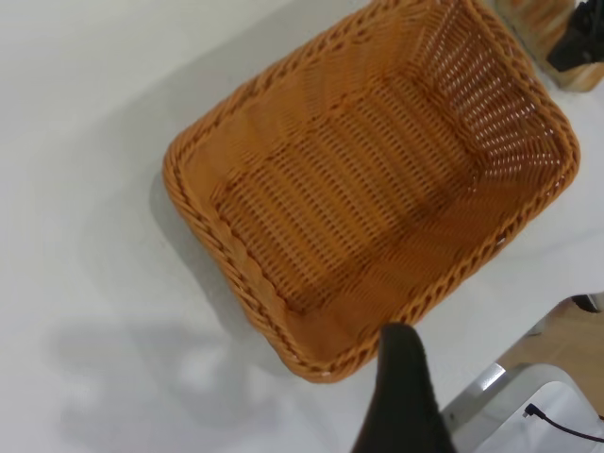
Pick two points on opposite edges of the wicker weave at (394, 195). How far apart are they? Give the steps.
Physical span ≈ 20.8 cm
Opposite edges: (286, 57), (461, 281)
Span in the image = √((461 − 286)² + (281 − 57)²) = 284 px
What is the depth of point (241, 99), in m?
0.407
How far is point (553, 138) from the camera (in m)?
0.468
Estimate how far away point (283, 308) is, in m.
0.459
